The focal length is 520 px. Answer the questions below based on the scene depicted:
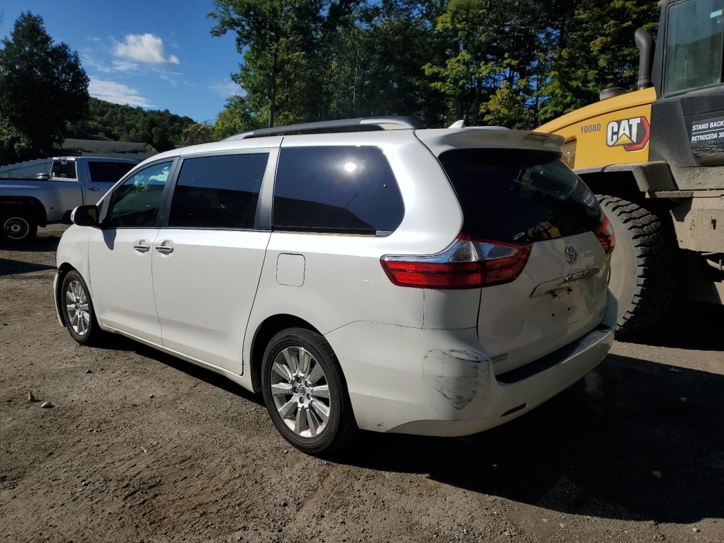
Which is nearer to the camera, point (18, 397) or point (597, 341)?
point (597, 341)

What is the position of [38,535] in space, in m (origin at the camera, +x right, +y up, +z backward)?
(-1.48, -1.20, -2.37)

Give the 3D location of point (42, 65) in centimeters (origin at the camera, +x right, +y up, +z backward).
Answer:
(-3051, 1967, -4969)

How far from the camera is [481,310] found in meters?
2.38

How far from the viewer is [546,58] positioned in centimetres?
2422

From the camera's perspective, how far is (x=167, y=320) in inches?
149

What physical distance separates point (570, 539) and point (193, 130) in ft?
151

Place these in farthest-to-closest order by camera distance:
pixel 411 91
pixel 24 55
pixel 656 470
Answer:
pixel 24 55, pixel 411 91, pixel 656 470

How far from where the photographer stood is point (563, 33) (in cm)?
2600

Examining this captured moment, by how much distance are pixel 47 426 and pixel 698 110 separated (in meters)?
5.30

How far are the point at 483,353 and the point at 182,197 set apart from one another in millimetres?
2508

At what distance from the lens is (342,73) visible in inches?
1505

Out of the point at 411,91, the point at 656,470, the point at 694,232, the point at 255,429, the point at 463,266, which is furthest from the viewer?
the point at 411,91

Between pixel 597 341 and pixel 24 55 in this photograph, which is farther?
pixel 24 55

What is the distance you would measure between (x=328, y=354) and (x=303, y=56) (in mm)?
28138

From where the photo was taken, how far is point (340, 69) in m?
38.0

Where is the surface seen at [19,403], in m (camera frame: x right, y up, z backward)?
(-2.47, -0.95, -3.75)

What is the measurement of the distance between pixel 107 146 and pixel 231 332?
242 feet

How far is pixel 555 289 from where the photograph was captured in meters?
2.71

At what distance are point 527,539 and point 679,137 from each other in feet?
11.8

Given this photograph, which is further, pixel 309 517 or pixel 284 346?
pixel 284 346

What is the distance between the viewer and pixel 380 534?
237 centimetres

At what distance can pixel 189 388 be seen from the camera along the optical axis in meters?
4.01
